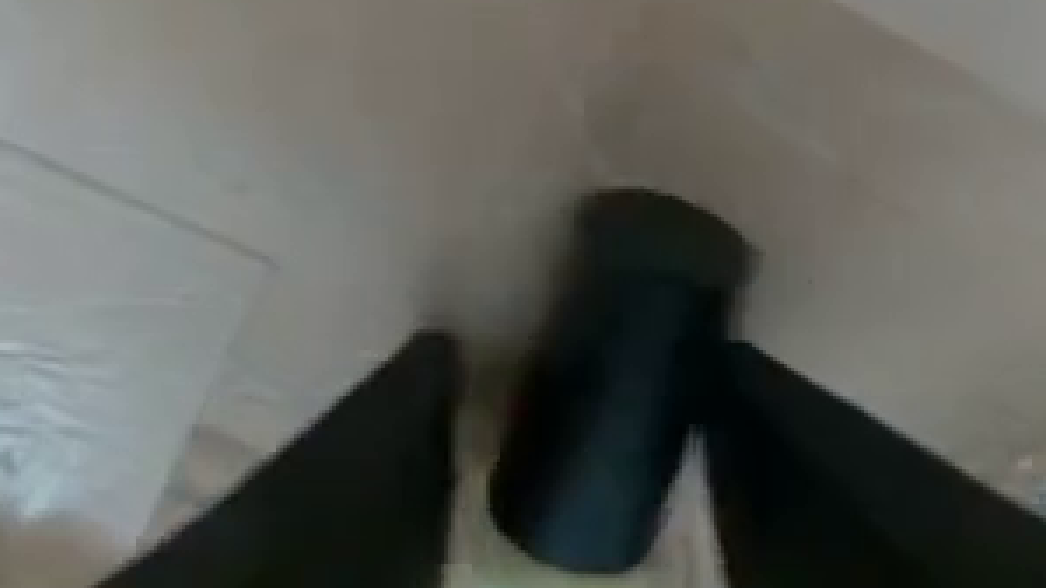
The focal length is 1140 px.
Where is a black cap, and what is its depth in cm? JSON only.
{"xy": [624, 362], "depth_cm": 9.7}
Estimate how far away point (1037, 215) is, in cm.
9.9
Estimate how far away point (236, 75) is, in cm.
9.5
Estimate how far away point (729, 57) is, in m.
0.094
